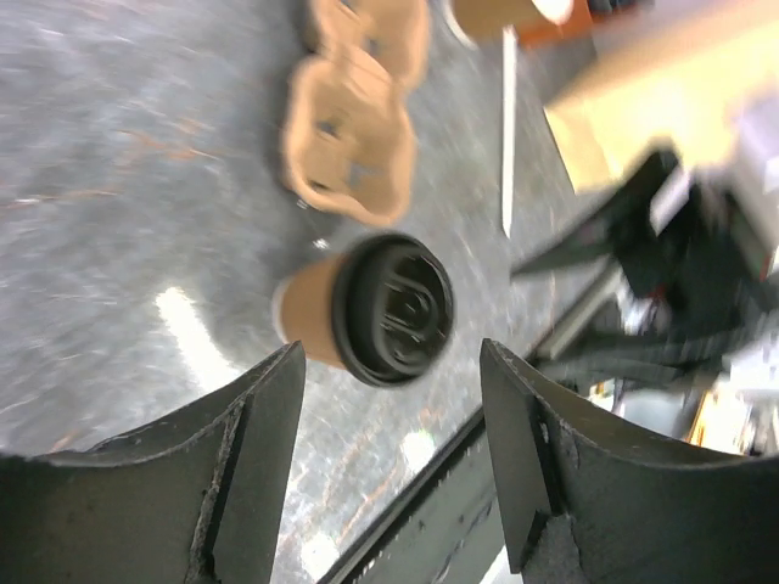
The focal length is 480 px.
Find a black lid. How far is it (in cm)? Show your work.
Location: (393, 303)
Edge pixels: (393, 234), (393, 385)
Size in pixels = 385 − 234 = 151 px
True size ≈ 8.3 cm
Distance = focal length × true size / size in pixels = 480 × 8.3 / 151 = 26.4 cm
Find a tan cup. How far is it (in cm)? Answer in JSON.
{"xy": [482, 18], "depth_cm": 43.5}
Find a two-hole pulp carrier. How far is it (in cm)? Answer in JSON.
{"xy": [347, 136], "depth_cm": 36.3}
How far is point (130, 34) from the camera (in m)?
0.27
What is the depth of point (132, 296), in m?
0.26
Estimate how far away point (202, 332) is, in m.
0.29
